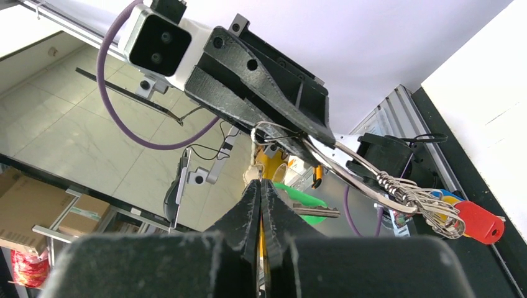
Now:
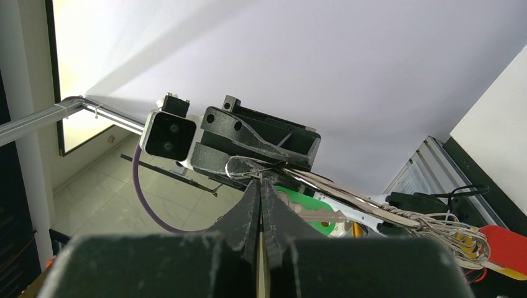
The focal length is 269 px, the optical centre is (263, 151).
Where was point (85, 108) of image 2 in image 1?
[21, 4]
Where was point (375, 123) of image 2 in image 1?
[353, 65]
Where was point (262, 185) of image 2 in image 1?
on the gripper
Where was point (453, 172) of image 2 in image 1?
[416, 121]
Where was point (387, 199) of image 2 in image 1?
[359, 139]
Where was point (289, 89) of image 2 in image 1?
[273, 15]
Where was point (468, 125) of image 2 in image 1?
[439, 77]
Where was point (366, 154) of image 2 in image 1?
[338, 96]
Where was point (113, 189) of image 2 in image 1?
[59, 110]
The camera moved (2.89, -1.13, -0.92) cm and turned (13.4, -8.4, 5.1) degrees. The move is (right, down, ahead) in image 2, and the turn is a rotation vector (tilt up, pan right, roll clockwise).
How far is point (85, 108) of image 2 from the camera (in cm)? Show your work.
Same point in image 1: (21, 4)
Lens distortion: small
With the camera's turn undone = (21, 4) rotated by (-13.4, 8.4, -5.1) degrees = (92, 104)
Parallax in x = 92 - 85 = 7 px, too small to triangulate
Estimated depth ~ 77.2 cm
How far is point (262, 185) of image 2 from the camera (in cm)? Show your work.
Same point in image 1: it moves with the camera, so can't triangulate
Estimated depth ~ 13.3 cm
